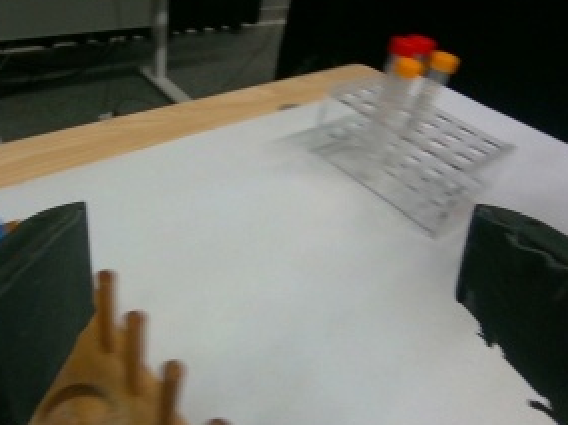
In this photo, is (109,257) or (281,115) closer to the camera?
(109,257)

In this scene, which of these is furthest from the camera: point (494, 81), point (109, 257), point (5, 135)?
point (5, 135)

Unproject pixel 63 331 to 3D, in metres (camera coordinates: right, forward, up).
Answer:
(-0.042, 0.078, -0.023)

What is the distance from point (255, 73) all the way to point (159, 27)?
596 mm

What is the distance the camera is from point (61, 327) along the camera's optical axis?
7.7cm

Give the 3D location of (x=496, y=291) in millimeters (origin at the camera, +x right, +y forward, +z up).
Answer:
(38, 83, -14)

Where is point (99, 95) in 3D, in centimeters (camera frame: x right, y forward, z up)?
(-76.1, 172.1, 48.5)

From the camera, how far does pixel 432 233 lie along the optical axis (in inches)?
15.50

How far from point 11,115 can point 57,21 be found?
1.255 ft

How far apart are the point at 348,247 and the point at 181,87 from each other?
5.668ft

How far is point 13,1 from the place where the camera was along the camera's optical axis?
1.348 m

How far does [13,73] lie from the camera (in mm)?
1721

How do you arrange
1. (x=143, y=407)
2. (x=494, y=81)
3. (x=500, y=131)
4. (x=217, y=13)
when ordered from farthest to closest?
(x=217, y=13) > (x=494, y=81) > (x=500, y=131) > (x=143, y=407)

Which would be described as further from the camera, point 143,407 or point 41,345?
point 143,407

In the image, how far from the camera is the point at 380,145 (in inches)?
16.11

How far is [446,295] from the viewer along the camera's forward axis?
34.3 cm

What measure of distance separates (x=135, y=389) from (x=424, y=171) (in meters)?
0.284

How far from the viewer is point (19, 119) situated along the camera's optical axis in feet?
4.857

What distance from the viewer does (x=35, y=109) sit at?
1552mm

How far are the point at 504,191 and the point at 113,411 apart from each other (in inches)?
17.12

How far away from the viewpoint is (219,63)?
2.194m

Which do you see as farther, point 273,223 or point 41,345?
point 273,223

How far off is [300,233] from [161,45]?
5.369 feet
